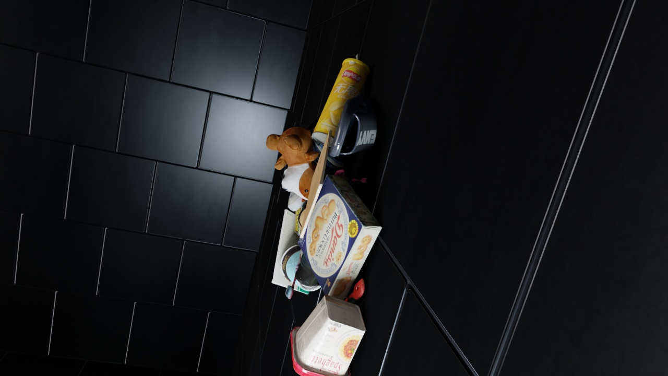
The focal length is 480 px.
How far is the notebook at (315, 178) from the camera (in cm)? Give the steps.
Edge pixels: (331, 141), (299, 234)
True size across the view: about 20.9 cm
Size in pixels = sqrt((331 - 299)^2 + (234 - 141)^2) = 98 px
Distance from the camera = focal length * true size / size in pixels = 480 * 20.9 / 98 = 102.4 cm
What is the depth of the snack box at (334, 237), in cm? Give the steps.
Edge pixels: (328, 175), (343, 299)
True size across the view: about 24.9 cm
Size in pixels = sqrt((343 - 328)^2 + (299 - 175)^2) = 125 px
Distance from the camera = focal length * true size / size in pixels = 480 * 24.9 / 125 = 95.6 cm
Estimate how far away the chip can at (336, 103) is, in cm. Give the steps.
Edge pixels: (357, 56), (320, 143)
True size across the view: about 22.9 cm
Size in pixels = sqrt((357 - 320)^2 + (143 - 56)^2) = 95 px
Distance from the camera = focal length * true size / size in pixels = 480 * 22.9 / 95 = 115.7 cm
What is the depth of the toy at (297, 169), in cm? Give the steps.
Edge pixels: (282, 132), (307, 199)
True size across the view: about 17.7 cm
Size in pixels = sqrt((307 - 282)^2 + (199 - 132)^2) = 72 px
Distance from the camera = focal length * true size / size in pixels = 480 * 17.7 / 72 = 118.0 cm
